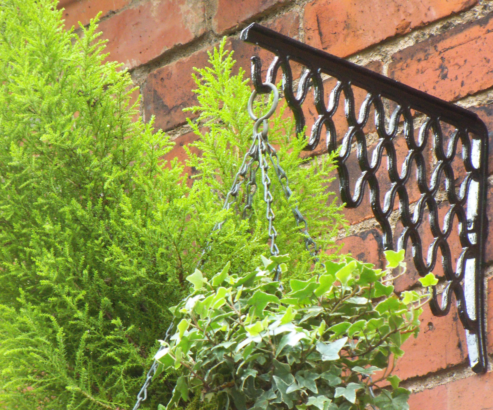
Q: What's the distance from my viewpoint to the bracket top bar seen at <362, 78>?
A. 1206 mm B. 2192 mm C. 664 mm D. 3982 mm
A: C
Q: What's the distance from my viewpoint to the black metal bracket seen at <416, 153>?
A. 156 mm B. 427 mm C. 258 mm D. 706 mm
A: D
